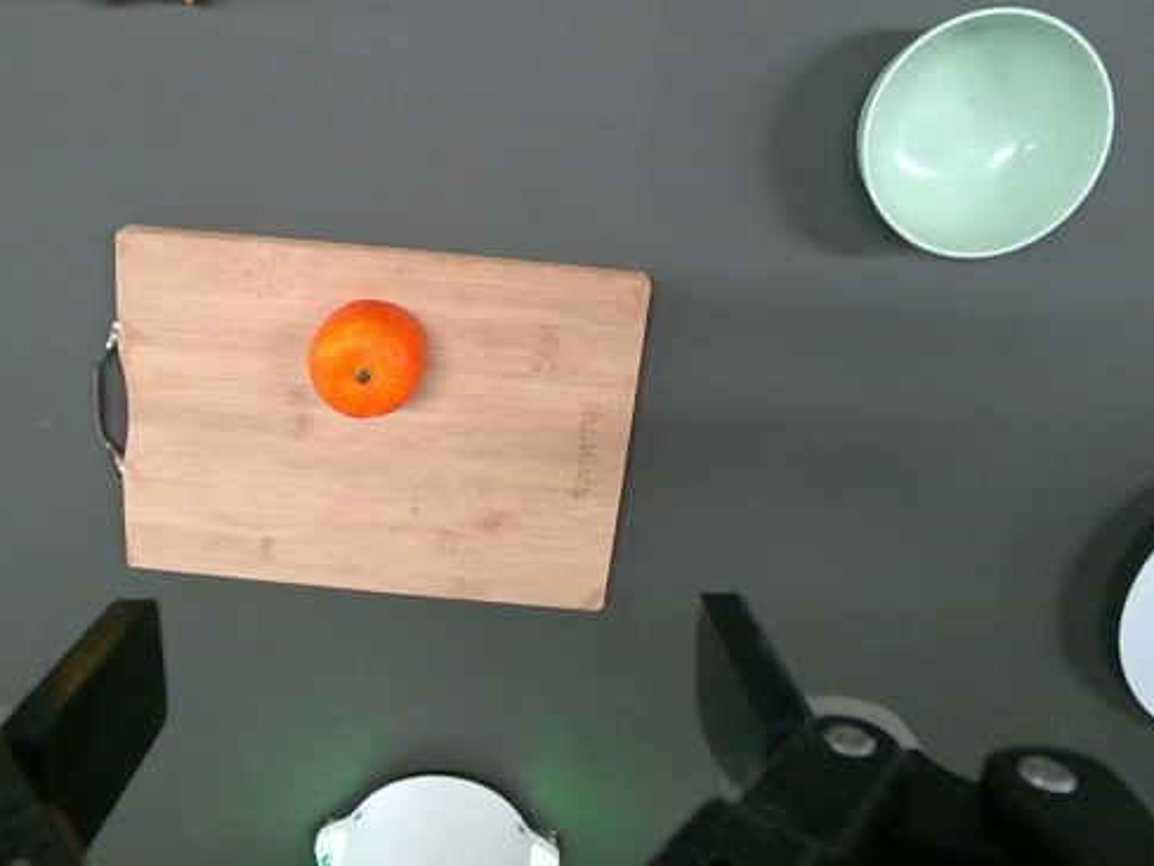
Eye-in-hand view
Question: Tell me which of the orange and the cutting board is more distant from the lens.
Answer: the cutting board

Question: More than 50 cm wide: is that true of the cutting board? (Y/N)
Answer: N

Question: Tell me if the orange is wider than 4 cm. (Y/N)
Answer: Y

